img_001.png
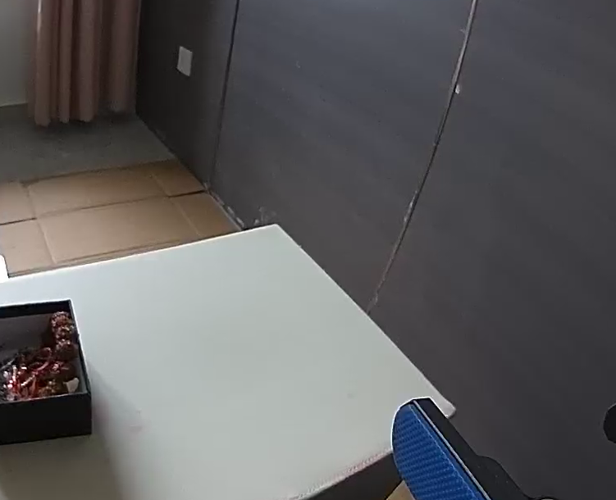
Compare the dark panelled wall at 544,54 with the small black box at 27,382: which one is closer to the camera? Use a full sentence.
Of the small black box at 27,382 and the dark panelled wall at 544,54, the one nearer the lens is the small black box.
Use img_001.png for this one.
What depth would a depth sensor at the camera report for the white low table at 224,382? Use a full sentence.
By my estimate, the white low table at 224,382 is 47.7 cm from the camera.
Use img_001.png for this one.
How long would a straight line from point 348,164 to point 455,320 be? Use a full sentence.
The distance separating point 348,164 and point 455,320 is roughly 40.1 cm.
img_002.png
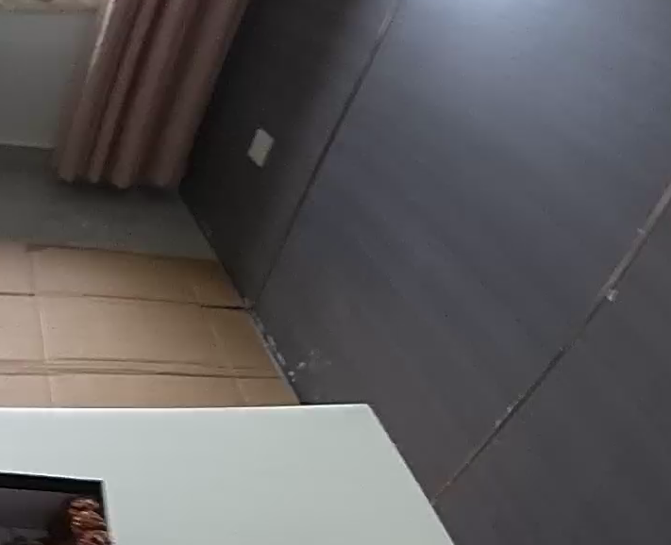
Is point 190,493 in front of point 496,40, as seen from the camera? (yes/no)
Yes.
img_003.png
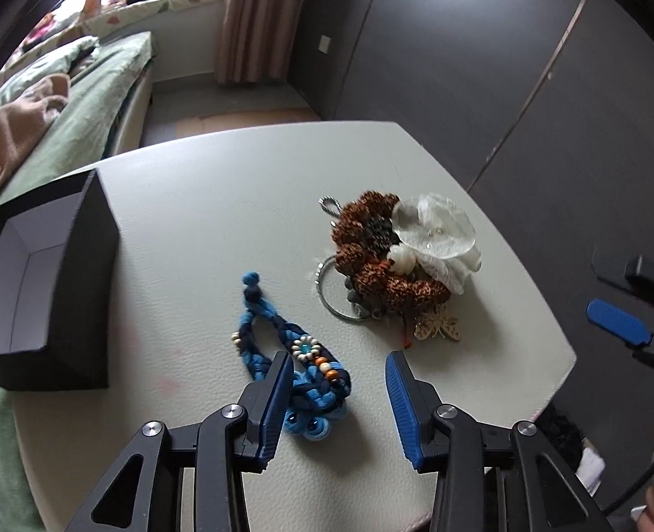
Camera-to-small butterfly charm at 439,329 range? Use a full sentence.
The small butterfly charm at 439,329 is at a depth of 17.0 cm.
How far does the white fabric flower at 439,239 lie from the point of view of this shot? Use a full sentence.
The camera is separated from the white fabric flower at 439,239 by 17.6 cm.
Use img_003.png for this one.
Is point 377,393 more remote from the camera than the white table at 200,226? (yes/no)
No.
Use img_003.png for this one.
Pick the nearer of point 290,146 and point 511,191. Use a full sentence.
Of point 290,146 and point 511,191, the lower depth value goes to point 290,146.
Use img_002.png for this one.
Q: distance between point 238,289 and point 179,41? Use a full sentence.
Point 238,289 and point 179,41 sit about 76.2 cm from each other.
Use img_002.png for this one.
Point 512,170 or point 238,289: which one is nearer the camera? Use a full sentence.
Weighing point 512,170 against point 238,289 for camera distance, the nearer is point 512,170.
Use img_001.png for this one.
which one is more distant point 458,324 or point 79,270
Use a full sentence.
Looking at point 458,324 and point 79,270, the one further back is point 458,324.
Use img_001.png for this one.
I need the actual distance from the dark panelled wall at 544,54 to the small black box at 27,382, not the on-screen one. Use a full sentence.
The estimated distance from the small black box at 27,382 to the dark panelled wall at 544,54 is 80.3 cm.
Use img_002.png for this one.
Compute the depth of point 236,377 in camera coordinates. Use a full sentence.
The camera sees point 236,377 at a depth of 127.5 cm.
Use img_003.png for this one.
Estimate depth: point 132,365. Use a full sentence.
Relative to the camera, point 132,365 sits at a depth of 11.7 cm.
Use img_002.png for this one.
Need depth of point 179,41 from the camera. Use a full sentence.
Point 179,41 has a depth from the camera of 158.9 cm.
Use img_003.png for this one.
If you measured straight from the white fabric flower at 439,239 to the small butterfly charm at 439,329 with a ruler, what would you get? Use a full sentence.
From the white fabric flower at 439,239 to the small butterfly charm at 439,329 it is 6.0 cm.
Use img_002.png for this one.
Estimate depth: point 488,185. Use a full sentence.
Seen from the camera, point 488,185 lies at a depth of 97.2 cm.
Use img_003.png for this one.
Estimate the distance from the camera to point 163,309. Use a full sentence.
Point 163,309 is at a depth of 14.1 cm.
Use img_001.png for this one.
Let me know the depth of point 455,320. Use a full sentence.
Point 455,320 lies at roughly 92.7 cm from the camera.
